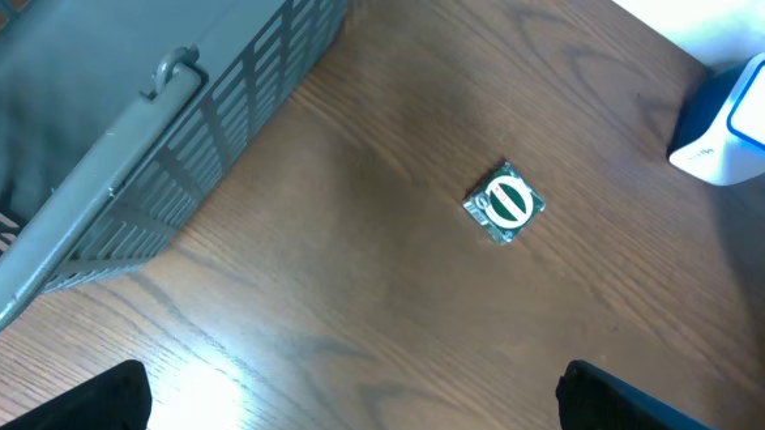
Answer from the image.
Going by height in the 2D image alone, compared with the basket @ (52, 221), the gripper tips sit lower.
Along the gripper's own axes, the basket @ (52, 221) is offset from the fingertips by 11.2 centimetres left, 0.7 centimetres up and 7.5 centimetres forward.
